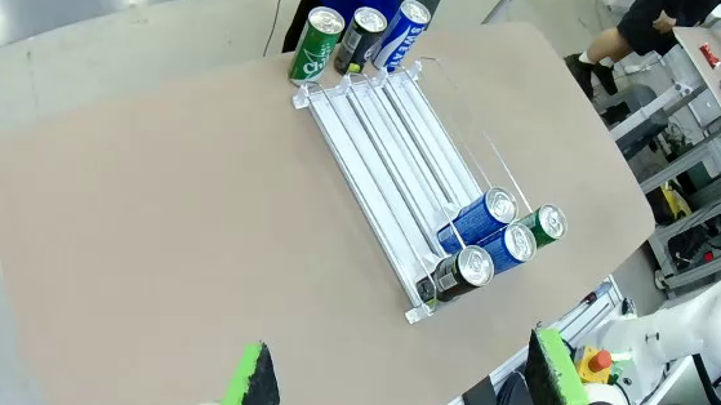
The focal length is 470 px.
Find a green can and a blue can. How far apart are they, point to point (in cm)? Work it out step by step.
Green can: at (324, 26), depth ≈ 60.9 cm
Blue can: at (511, 248), depth ≈ 57.0 cm
Offset in the image plane ≈ 38.7 cm
Depth offset = 60.9 - 57.0 = 3.9 cm
Straight-line distance = √(offset in the image plane² + depth offset²) = √(38.7² + 3.9²) = 38.9 cm
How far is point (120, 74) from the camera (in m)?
1.551
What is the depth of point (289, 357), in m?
0.562
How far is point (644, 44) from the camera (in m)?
1.991
